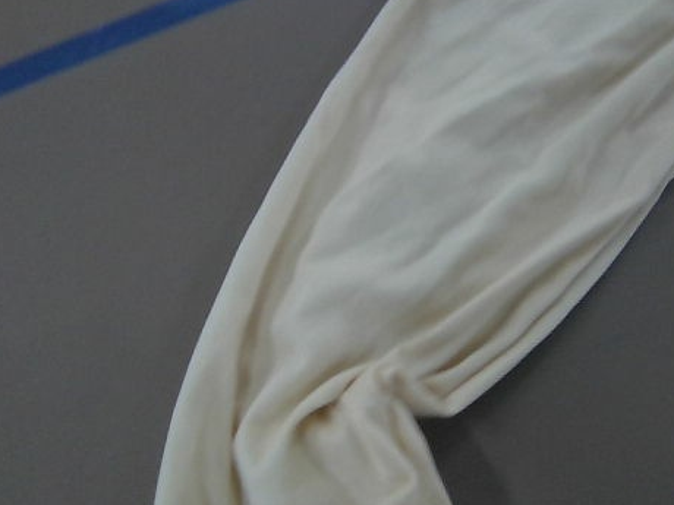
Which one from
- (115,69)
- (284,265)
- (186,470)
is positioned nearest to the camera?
(186,470)

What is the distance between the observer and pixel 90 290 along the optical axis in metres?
0.224

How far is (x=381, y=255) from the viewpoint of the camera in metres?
0.211

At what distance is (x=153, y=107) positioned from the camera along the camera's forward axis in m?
0.236

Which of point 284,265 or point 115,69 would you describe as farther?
point 115,69

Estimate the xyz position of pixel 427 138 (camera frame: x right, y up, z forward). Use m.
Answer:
(0.029, 0.037, 0.220)

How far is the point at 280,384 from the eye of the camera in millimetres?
198

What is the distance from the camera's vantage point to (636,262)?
0.719 ft

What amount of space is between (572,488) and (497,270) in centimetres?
7.1

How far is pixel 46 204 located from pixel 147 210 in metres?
0.033

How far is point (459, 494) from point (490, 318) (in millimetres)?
54

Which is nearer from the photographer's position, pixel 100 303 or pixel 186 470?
pixel 186 470

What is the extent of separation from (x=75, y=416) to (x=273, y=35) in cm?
14.1

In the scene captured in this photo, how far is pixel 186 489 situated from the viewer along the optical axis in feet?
0.639

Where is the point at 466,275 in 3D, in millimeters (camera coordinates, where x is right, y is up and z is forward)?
(41, -7, 210)

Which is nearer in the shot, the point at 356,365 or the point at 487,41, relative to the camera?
the point at 356,365

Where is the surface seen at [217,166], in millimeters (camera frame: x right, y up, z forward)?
(-40, 29, 231)

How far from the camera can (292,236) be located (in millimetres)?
219

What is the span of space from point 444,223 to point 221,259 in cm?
7.3

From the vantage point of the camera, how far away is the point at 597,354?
0.701ft

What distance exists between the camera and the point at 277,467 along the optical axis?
18.6cm

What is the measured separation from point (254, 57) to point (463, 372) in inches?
5.06

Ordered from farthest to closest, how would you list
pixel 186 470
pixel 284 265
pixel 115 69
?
1. pixel 115 69
2. pixel 284 265
3. pixel 186 470
